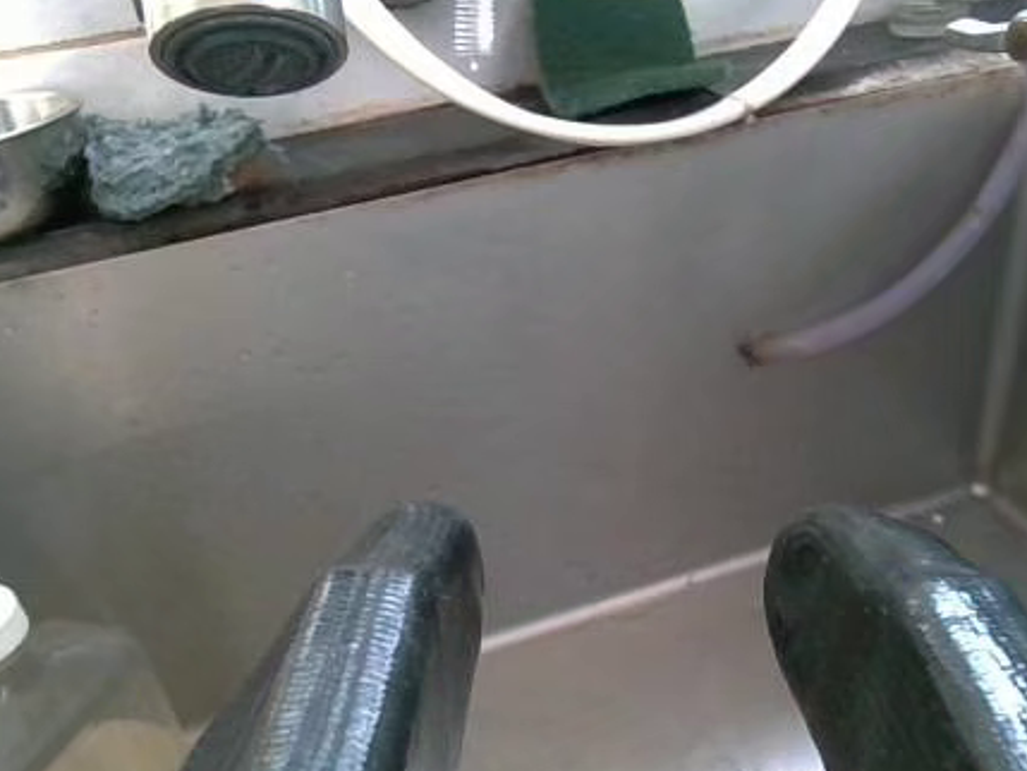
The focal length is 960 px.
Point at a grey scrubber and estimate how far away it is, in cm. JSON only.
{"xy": [152, 168], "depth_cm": 30.4}
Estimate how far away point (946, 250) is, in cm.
42.3
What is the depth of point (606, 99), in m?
0.345
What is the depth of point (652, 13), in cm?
37.8
